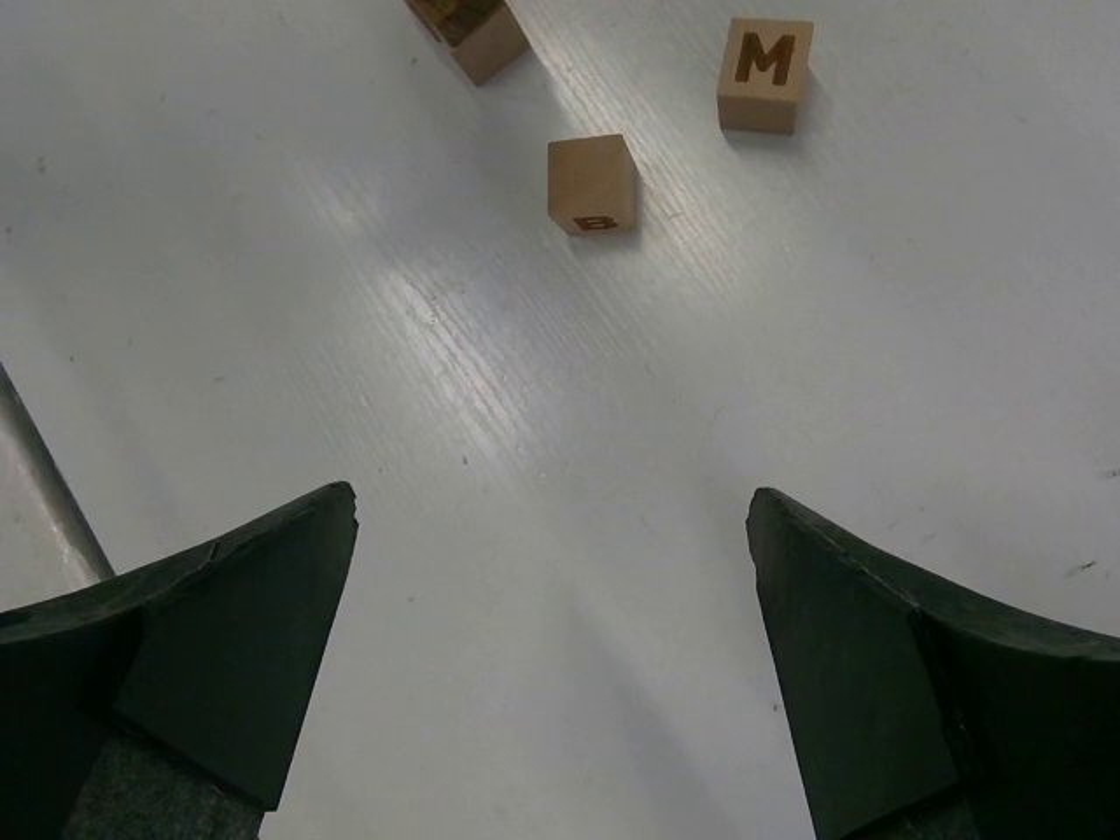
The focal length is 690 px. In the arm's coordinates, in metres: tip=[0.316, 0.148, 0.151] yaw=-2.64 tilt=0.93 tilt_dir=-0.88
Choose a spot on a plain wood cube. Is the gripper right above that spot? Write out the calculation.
Plain wood cube: pixel (592, 174)
Where the gripper would land: (646, 470)
Gap right in the image ≈ -0.016 m
Gap up in the image ≈ 0.114 m
Image right, in the arm's axes = (cos(yaw), sin(yaw)) = (cos(-2.64), sin(-2.64)) = (-0.877, -0.481)
Image up, in the arm's axes = (-sin(yaw), cos(yaw)) = (0.481, -0.877)
Move = gap right · image right + gap up · image up = -0.016 · (-0.877, -0.481) + 0.114 · (0.481, -0.877) = (0.069, -0.092) m
New position = tip + move = (0.316, 0.148) + (0.069, -0.092) = (0.385, 0.056) m
Distance to move = √(0.069² + (-0.092)²) = 0.115 m
Lined up (within 0.02 m)? 0.115 ≥ 0.02, so no
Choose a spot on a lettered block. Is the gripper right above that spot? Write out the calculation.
Lettered block: pixel (763, 74)
Where the gripper would land: (646, 470)
Gap right in the image ≈ 0.048 m
Gap up in the image ≈ 0.145 m
Image right, in the arm's axes = (cos(yaw), sin(yaw)) = (cos(-2.64), sin(-2.64)) = (-0.877, -0.481)
Image up, in the arm's axes = (-sin(yaw), cos(yaw)) = (0.481, -0.877)
Move = gap right · image right + gap up · image up = 0.048 · (-0.877, -0.481) + 0.145 · (0.481, -0.877) = (0.028, -0.150) m
New position = tip + move = (0.316, 0.148) + (0.028, -0.150) = (0.344, -0.002) m
Distance to move = √(0.028² + (-0.150)²) = 0.153 m
Lined up (within 0.02 m)? 0.153 ≥ 0.02, so no
